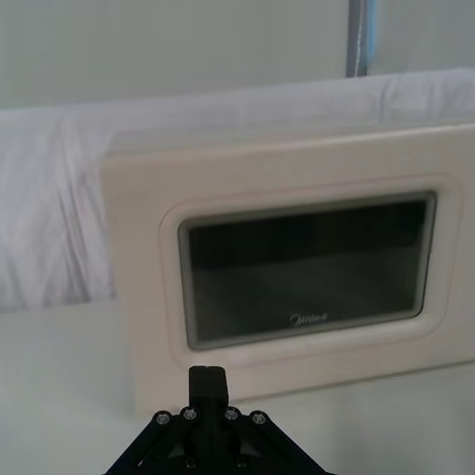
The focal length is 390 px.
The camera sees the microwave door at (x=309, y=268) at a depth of 34.6 cm.
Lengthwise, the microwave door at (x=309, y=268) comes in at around 22.7 cm.
